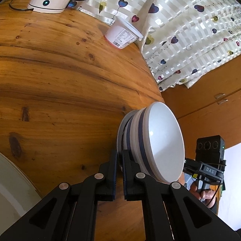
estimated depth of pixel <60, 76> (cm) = 14.9
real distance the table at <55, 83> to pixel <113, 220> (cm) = 21.8
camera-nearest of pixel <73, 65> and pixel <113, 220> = pixel <113, 220>
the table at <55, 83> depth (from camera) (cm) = 14.0
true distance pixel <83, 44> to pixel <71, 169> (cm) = 25.9
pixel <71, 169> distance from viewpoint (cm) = 11.7
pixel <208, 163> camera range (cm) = 19.5
